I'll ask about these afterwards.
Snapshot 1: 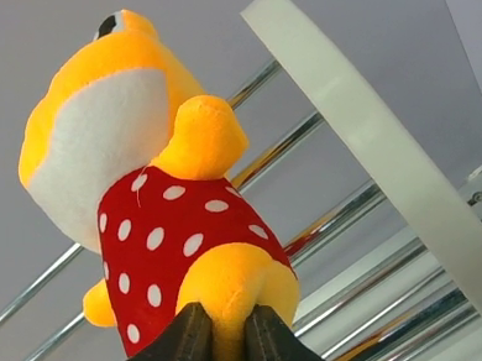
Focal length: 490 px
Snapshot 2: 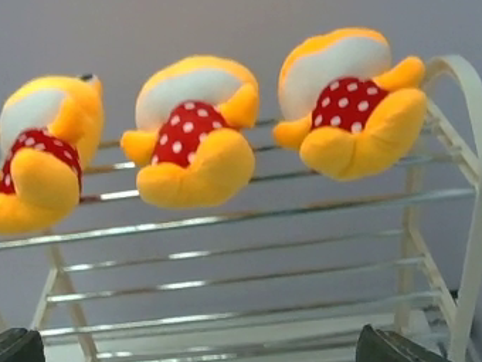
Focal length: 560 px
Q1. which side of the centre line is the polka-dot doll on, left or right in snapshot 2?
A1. right

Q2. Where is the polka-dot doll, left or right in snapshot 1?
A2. left

